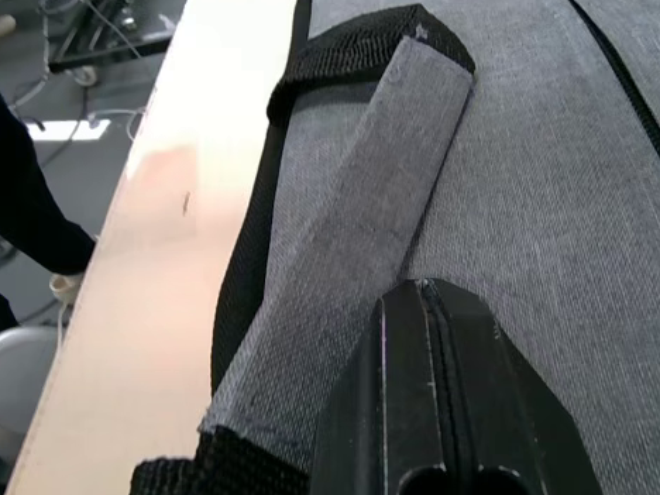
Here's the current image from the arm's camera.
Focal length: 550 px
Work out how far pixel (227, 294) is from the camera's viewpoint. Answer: Depth: 12.0 cm.
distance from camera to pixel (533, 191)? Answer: Looks like 10.5 cm.
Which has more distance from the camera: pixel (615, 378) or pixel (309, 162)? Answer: I'd go with pixel (309, 162).
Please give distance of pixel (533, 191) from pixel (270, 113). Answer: Straight line: 7.3 cm.
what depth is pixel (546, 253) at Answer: Pixel (546, 253) sits about 9.5 cm away.
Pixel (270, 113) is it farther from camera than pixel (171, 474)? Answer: Yes
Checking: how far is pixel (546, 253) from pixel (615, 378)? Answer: Roughly 2.5 cm.
